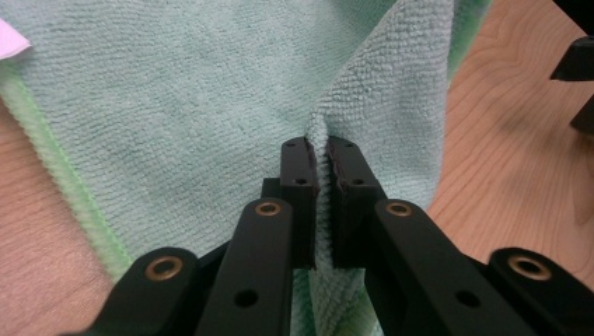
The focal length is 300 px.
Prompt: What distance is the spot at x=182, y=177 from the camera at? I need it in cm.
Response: 9.3 centimeters

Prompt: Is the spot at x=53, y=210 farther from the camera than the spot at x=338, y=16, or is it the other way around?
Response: The spot at x=338, y=16

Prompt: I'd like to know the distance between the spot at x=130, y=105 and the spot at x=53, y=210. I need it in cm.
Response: 3.8 centimeters

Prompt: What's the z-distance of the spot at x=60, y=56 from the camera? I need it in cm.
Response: 8.9 centimeters

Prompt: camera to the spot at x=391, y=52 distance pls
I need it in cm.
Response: 9.6 centimeters

